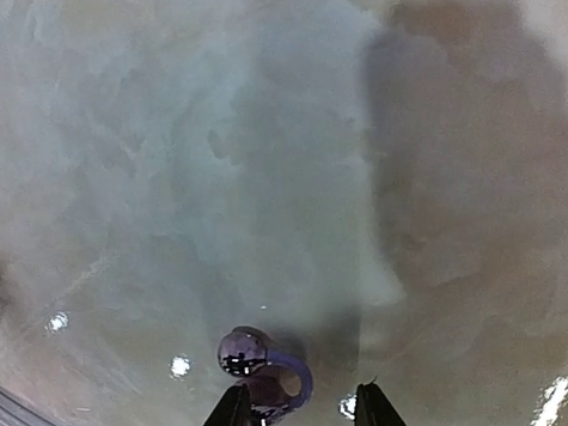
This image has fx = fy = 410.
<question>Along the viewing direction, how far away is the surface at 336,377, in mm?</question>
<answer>About 107 mm from the camera.</answer>
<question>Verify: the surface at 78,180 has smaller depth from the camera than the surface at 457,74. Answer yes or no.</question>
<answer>no</answer>
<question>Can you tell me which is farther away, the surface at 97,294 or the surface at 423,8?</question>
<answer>the surface at 97,294</answer>
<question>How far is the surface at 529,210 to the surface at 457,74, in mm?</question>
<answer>It's about 31 mm.</answer>
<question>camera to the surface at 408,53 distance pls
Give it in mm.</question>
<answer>That's 68 mm.</answer>
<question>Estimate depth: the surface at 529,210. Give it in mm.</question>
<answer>That's 73 mm.</answer>
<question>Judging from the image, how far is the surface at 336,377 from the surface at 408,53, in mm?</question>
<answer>About 85 mm, straight-line.</answer>
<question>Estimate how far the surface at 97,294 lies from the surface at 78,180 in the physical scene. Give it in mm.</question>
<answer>Estimated: 41 mm.</answer>
